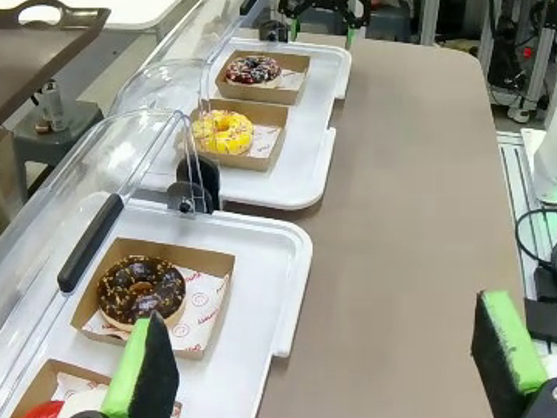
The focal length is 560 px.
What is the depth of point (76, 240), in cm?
39.9
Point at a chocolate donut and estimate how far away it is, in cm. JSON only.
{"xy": [251, 70], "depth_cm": 94.1}
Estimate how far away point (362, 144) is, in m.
0.822
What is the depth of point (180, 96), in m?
0.604
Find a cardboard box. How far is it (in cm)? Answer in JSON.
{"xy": [293, 62], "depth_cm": 99.6}
